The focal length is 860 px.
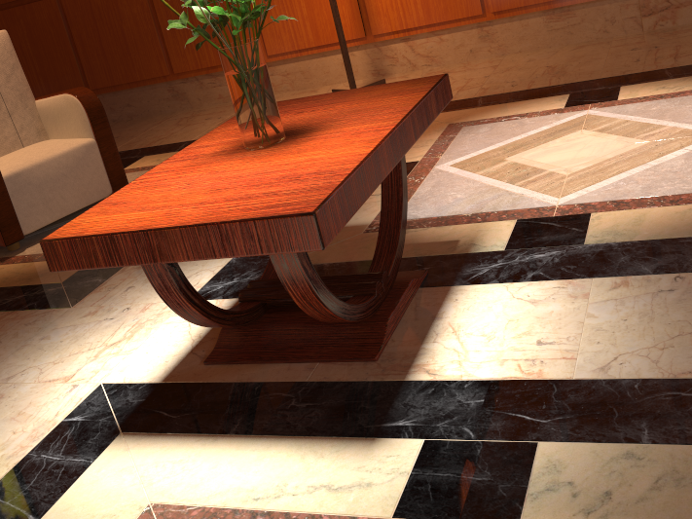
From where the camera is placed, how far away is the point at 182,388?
234cm

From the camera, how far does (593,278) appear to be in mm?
2375

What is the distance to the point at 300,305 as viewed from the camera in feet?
6.88

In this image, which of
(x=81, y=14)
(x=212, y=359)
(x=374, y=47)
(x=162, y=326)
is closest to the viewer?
(x=212, y=359)

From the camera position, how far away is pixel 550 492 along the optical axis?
1.64m

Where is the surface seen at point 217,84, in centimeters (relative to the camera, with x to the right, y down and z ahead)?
(-95, -130, 630)

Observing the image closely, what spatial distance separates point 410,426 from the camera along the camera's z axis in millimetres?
1928

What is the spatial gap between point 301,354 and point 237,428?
1.05ft

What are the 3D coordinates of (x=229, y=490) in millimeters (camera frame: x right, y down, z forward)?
(-248, 487, 1865)

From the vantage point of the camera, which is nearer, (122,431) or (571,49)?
(122,431)

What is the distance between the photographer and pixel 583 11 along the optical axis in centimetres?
524

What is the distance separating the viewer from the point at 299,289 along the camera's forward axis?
80.1 inches

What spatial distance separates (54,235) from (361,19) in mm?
4042

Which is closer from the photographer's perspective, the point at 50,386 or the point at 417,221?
the point at 50,386

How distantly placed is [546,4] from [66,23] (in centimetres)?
362

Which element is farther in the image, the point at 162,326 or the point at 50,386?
the point at 162,326

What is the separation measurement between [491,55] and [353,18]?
94 centimetres

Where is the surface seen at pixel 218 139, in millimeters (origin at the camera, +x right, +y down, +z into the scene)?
(-387, -362, 2583)

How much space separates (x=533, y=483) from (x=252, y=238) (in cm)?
72

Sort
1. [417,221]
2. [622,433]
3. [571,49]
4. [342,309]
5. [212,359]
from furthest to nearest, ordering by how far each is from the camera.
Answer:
[571,49] > [417,221] > [212,359] > [342,309] > [622,433]

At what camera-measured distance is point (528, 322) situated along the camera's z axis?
2232 millimetres

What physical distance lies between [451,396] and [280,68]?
176 inches

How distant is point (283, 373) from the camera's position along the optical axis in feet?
7.49
